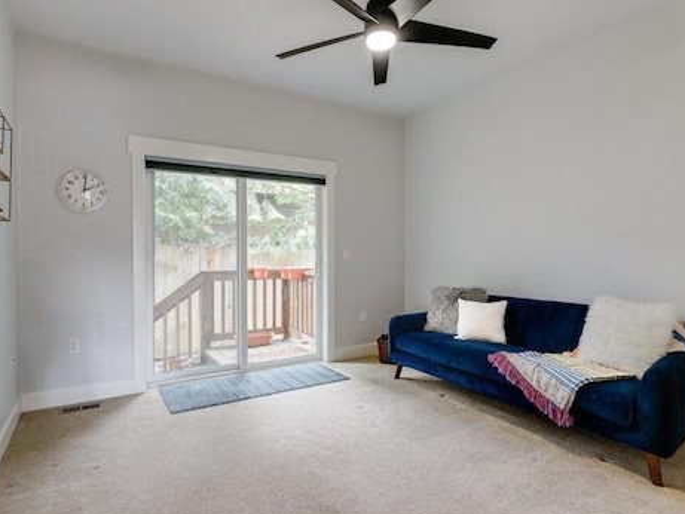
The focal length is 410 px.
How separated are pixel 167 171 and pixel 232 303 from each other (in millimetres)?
1359

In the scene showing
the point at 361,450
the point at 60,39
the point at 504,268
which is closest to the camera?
the point at 361,450

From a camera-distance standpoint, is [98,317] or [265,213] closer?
[98,317]

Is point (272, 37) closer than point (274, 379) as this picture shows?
Yes

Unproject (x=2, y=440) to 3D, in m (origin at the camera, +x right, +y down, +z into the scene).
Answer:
(-1.97, 1.06, 2.22)

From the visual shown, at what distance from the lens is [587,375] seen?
2.36 meters

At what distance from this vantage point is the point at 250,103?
3827 mm

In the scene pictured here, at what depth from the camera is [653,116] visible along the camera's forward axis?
284cm

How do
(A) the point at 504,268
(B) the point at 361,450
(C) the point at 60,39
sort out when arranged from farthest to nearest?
(A) the point at 504,268 → (C) the point at 60,39 → (B) the point at 361,450

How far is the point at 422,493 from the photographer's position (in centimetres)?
196

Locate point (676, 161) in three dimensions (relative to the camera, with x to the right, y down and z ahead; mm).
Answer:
(2135, -616, 2740)

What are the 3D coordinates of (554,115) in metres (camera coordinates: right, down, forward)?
(1.71, -1.15, 3.40)

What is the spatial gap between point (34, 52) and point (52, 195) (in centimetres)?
106

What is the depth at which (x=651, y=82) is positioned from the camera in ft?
9.35

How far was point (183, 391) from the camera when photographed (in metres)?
3.30

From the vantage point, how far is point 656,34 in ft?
9.25

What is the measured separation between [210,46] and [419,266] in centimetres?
301

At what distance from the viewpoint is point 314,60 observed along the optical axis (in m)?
3.35

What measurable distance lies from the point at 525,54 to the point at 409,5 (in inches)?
67.8

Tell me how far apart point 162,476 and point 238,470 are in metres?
0.39

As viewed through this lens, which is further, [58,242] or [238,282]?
[238,282]

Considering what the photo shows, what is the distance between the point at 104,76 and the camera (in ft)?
10.3

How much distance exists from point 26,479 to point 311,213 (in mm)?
3124
